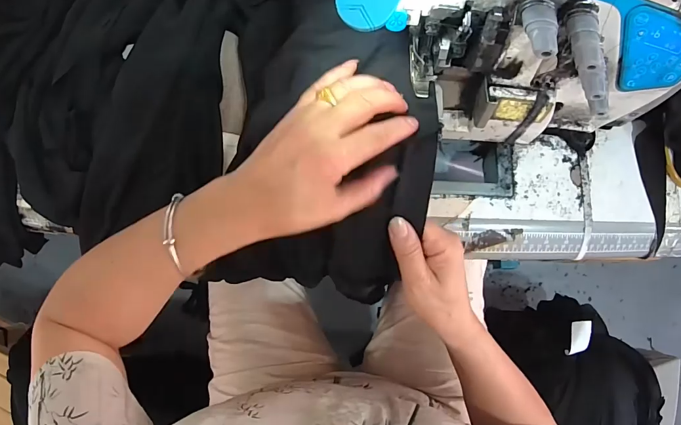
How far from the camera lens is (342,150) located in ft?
0.83

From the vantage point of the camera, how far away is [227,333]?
54.2 centimetres

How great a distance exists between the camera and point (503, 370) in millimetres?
340

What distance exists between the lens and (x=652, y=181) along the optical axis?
37.8 cm

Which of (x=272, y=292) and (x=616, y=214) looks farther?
(x=272, y=292)

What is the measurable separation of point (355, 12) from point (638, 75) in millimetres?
246

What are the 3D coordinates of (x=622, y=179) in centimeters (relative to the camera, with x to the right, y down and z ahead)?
(32.7, -3.6, 38.3)

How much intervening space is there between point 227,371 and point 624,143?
605 millimetres

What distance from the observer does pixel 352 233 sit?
336 millimetres

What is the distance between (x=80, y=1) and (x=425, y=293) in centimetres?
52.8

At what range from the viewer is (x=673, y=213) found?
375 millimetres

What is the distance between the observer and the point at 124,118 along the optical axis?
35.6 cm

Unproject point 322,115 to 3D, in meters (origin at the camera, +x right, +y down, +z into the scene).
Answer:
(-0.012, -0.063, 0.256)

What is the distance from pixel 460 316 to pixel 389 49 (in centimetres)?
22.8

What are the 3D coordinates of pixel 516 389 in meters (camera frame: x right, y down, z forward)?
(0.169, 0.174, 0.337)

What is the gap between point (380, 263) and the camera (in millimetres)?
350

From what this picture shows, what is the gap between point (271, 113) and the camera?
32.9cm

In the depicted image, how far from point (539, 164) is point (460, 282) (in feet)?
0.57

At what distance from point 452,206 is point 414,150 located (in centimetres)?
11.3
